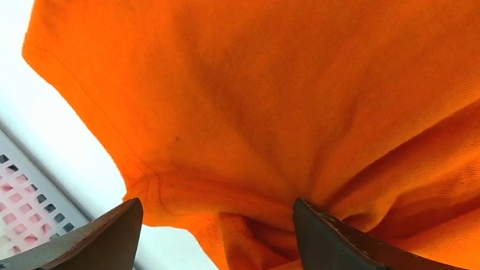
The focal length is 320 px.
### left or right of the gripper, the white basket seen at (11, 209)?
left

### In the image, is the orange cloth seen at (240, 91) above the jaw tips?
yes

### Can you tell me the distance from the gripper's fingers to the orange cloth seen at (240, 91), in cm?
5.2 centimetres

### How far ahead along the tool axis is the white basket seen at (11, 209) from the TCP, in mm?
40 millimetres

